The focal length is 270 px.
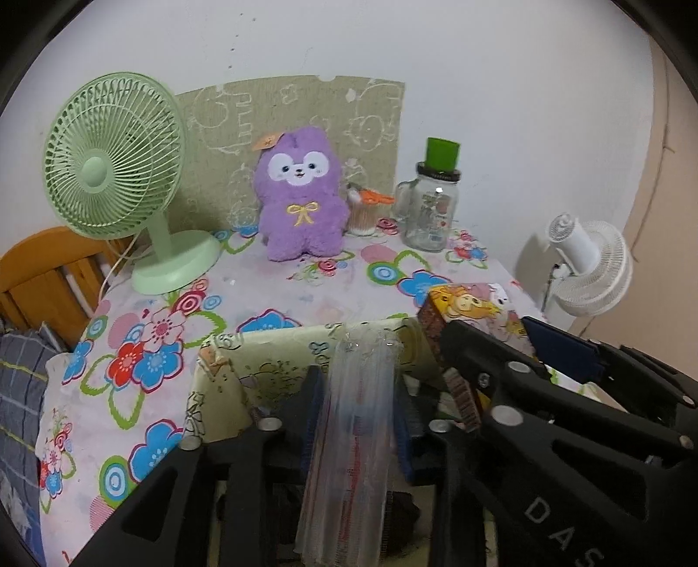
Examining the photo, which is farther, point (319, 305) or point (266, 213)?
point (266, 213)

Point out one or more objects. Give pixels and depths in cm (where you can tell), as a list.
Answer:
- green desk fan [114,175]
- purple plush rabbit [301,201]: 35.4 cm
- clear plastic packet [354,436]
- pale yellow fabric bin [262,371]: 17.0 cm

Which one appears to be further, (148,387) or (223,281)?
(223,281)

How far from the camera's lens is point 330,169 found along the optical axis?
369 millimetres

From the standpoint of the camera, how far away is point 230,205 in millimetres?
445

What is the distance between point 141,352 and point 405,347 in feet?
0.979

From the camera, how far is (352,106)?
0.369 meters

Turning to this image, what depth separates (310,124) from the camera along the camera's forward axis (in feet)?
1.249

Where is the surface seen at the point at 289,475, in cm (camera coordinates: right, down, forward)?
(-1.8, 4.8, 6.3)

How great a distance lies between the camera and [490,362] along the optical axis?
0.081m

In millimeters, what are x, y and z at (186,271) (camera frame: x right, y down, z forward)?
(-245, -49, 342)

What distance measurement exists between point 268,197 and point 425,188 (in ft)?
0.768

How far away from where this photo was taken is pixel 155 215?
25.5cm

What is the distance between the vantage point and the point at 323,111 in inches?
14.52

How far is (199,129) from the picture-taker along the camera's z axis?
0.333 meters

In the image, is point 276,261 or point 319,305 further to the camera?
point 276,261

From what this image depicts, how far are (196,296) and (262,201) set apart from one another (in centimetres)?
17.2

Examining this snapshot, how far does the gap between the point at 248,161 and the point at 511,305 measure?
18.04 inches
